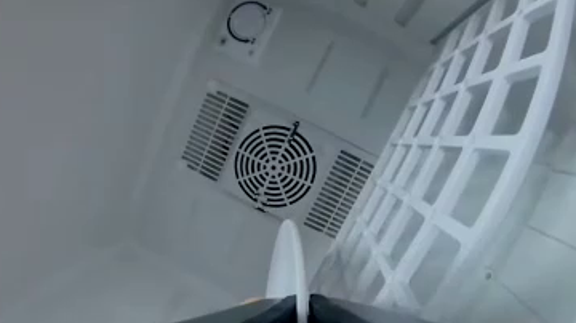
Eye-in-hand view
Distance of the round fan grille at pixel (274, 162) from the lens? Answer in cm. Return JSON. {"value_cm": 22.9}
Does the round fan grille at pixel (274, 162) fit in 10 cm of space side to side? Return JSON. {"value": true}
